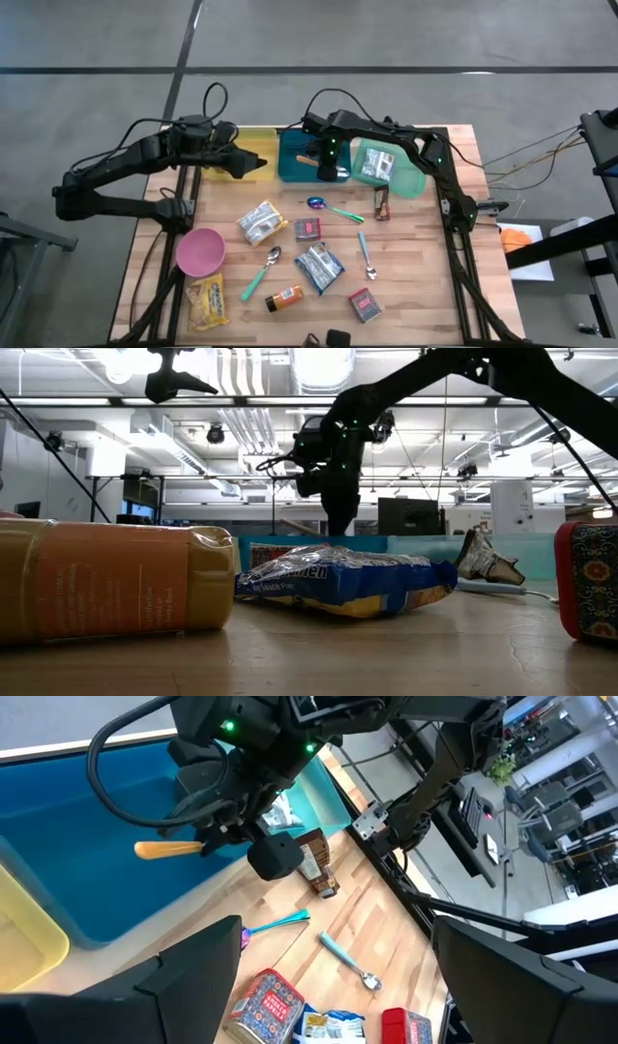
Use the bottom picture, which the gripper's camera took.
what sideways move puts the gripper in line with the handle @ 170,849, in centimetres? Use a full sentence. The arm's lateral step to align the jaws with the handle @ 170,849 is 15.5 cm to the left.
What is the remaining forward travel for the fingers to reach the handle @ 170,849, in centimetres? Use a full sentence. Ignoring sideways offset, the handle @ 170,849 is ahead of the fingertips along the tool axis by 21.0 cm.
